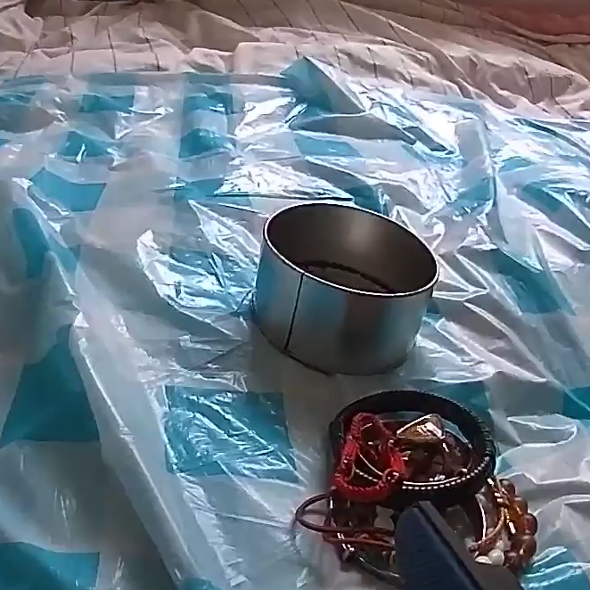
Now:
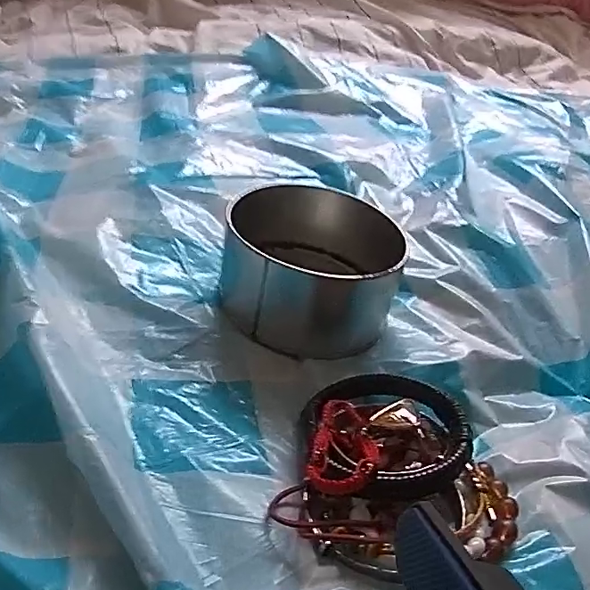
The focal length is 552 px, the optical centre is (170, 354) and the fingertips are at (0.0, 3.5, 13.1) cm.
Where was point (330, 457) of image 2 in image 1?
[357, 466]
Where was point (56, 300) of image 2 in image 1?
[95, 307]
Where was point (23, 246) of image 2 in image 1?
[64, 253]
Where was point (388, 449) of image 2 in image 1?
[413, 462]
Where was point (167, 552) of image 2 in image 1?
[196, 551]
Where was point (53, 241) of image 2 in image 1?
[93, 251]
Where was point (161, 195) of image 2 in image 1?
[200, 211]
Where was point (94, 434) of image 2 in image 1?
[129, 435]
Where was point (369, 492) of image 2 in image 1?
[393, 501]
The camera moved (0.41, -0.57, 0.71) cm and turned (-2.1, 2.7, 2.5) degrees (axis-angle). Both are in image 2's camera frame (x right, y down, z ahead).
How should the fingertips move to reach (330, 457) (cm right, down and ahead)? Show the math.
In image 1: (357, 466)
Lens distortion: too large to triangulate
Depth by eye: about 20.9 cm
Right of the camera: about 6.3 cm
Down from the camera: about 4.0 cm
Offset = (right, down, depth) - fingertips = (6.3, 4.0, 20.9) - (0.0, 3.5, 13.1) = (6.3, 0.5, 7.8) cm
Would closing now pinch that exact spot? no
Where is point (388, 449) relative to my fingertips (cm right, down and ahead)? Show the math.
In image 1: (413, 462)
Lens distortion: too large to triangulate
Depth by eye: about 20.3 cm
Right of the camera: about 8.6 cm
Down from the camera: about 3.7 cm
Offset = (right, down, depth) - fingertips = (8.6, 3.7, 20.3) - (0.0, 3.5, 13.1) = (8.6, 0.2, 7.2) cm
Would closing now pinch that exact spot? no
